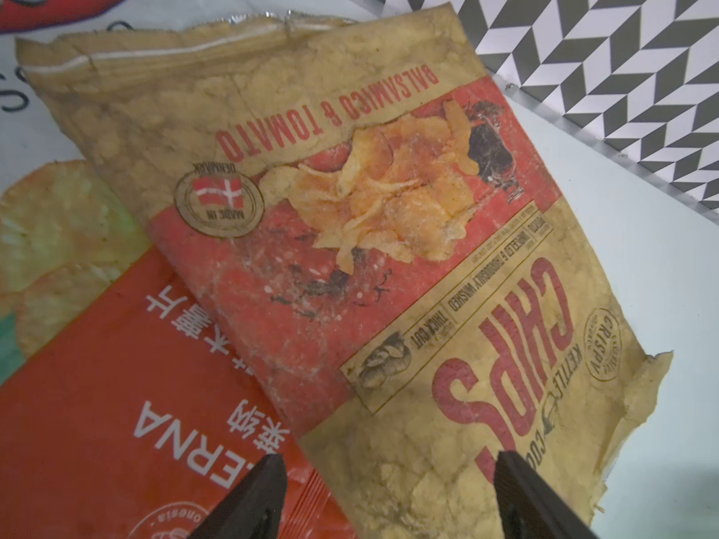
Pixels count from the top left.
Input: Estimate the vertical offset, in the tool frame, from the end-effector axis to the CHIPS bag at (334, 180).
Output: 64 millimetres up
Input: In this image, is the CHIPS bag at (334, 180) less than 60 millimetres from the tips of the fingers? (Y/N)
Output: N
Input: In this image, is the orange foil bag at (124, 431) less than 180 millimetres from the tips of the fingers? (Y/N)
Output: Y
